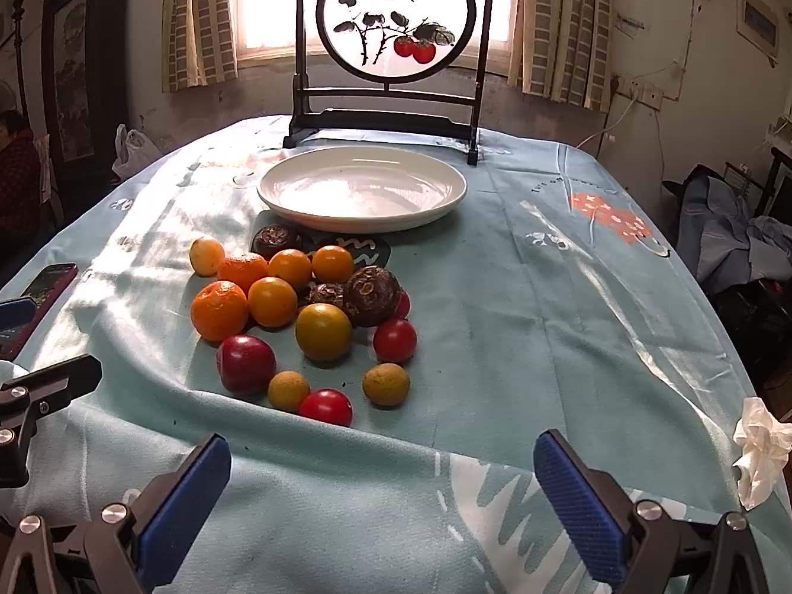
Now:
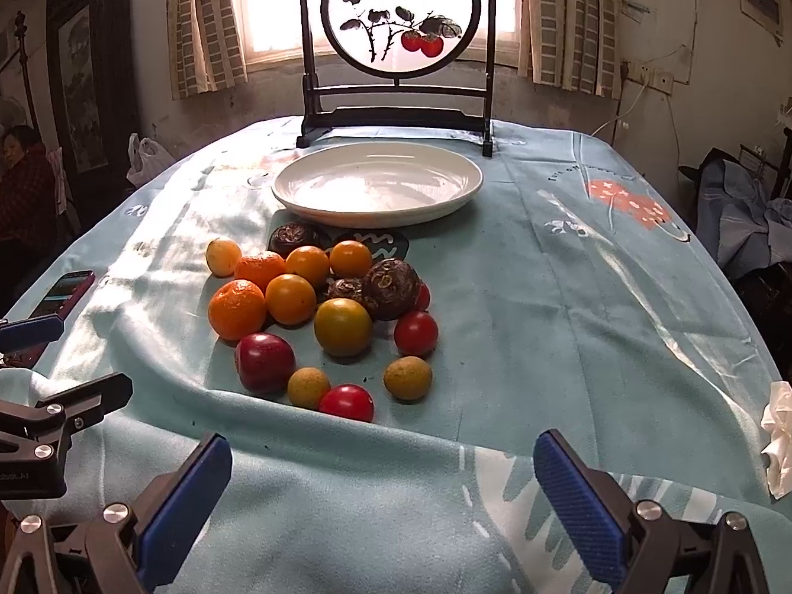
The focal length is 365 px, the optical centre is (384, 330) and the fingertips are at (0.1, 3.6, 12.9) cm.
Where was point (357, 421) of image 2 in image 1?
[335, 426]
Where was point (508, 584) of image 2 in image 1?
[481, 586]
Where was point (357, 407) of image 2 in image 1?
[336, 411]
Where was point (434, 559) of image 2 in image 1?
[410, 562]
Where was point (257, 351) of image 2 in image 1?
[239, 353]
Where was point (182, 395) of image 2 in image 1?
[164, 394]
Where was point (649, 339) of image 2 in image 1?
[624, 352]
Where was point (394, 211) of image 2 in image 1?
[377, 218]
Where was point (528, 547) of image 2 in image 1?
[501, 551]
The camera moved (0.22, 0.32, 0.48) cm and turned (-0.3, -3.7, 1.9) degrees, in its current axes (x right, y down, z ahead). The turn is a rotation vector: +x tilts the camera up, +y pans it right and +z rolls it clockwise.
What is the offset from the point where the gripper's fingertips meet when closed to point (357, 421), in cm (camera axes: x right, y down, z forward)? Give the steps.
Same point in image 1: (335, 426)
Lens distortion: small
Corrected for the turn = (335, 426) rotated by (0.3, 3.7, -1.9) degrees = (362, 425)
Shift in x = 362 - 357 = 5 px, too small to triangulate
Depth by eye ≈ 18.2 cm
Right of the camera = (x - centre x) · depth / focal length = (357 - 384) · 18.2 / 365 = -1.3 cm
Down from the camera = (y - centre y) · depth / focal length = (421 - 330) · 18.2 / 365 = 4.5 cm
From the fingertips = (right, down, depth) - fingertips = (-1.3, 4.5, 18.2) - (0.1, 3.6, 12.9) = (-1.4, 0.9, 5.3) cm
Would the fingertips close on that exact spot? no
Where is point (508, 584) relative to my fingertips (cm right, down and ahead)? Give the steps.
Same point in image 1: (481, 586)
Lens distortion: too large to triangulate
Depth by eye ≈ 12.0 cm
Right of the camera ≈ 5.2 cm
Down from the camera ≈ 10.7 cm
From the fingertips = (right, down, depth) - fingertips = (5.2, 10.7, 12.0) - (0.1, 3.6, 12.9) = (5.1, 7.1, -0.9) cm
Would the fingertips close on that exact spot? no
